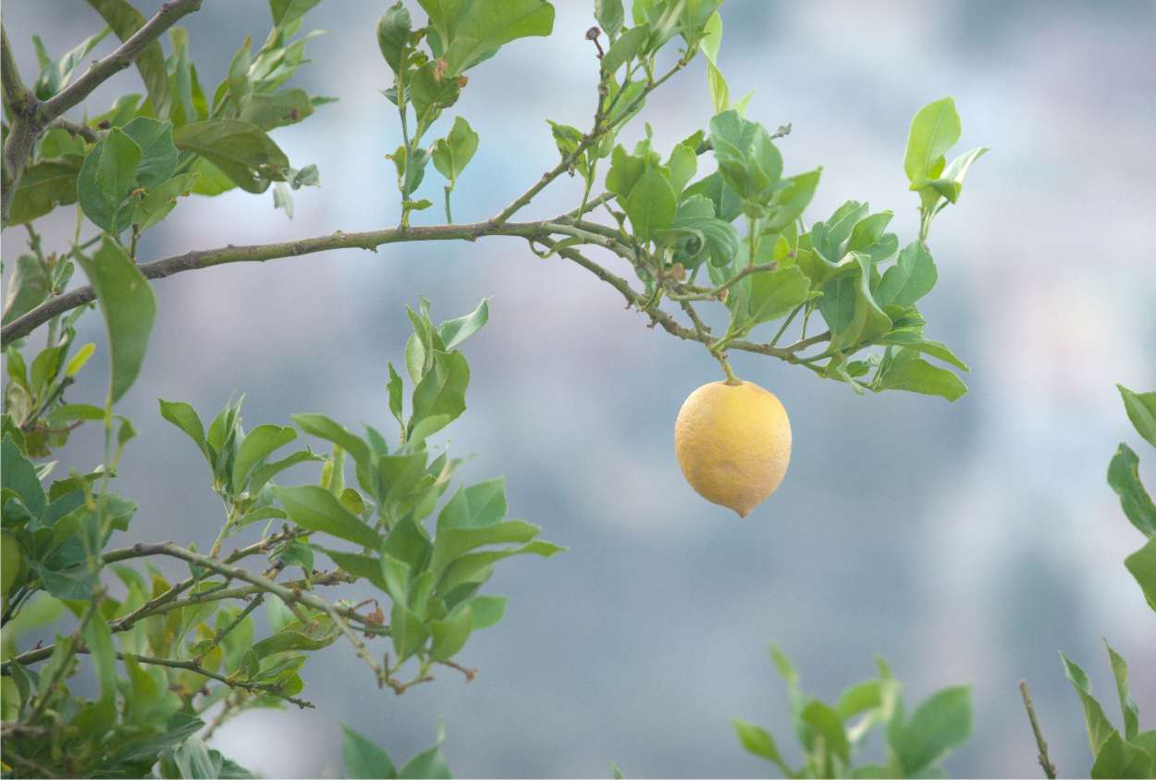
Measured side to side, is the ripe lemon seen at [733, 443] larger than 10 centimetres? no
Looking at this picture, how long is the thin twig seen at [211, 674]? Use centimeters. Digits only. 14.3
